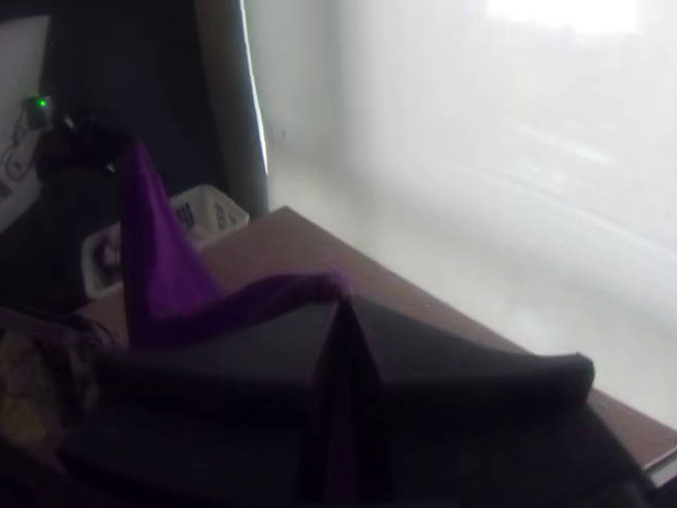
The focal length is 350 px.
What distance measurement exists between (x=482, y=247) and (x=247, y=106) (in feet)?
3.472

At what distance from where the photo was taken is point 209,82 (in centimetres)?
152.9

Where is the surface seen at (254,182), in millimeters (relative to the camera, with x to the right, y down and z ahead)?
(-382, -317, 1541)

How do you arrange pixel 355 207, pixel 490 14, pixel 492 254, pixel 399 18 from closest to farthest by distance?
1. pixel 490 14
2. pixel 399 18
3. pixel 492 254
4. pixel 355 207

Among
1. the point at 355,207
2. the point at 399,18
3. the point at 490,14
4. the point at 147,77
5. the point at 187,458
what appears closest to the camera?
the point at 187,458

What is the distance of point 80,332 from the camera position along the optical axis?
0.581m

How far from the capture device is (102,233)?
1.057 m

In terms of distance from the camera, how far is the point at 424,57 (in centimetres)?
61.8

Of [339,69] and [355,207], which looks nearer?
[339,69]

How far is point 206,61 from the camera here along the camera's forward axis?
57.09 inches

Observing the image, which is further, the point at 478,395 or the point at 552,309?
the point at 552,309

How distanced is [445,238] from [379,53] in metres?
0.457

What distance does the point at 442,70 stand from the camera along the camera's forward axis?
1.977 feet

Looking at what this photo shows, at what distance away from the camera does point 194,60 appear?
1.457 meters

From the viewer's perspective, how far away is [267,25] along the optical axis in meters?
0.951

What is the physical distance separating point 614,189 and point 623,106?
143 millimetres

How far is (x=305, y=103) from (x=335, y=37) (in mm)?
257

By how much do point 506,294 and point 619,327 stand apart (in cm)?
27.9

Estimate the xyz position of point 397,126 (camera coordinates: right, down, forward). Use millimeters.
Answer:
(137, -292, 766)

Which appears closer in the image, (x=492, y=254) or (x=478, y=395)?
(x=478, y=395)

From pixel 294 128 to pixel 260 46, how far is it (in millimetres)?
330

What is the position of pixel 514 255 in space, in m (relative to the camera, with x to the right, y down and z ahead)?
(0.368, 0.011, 0.674)

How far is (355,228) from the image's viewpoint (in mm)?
1082
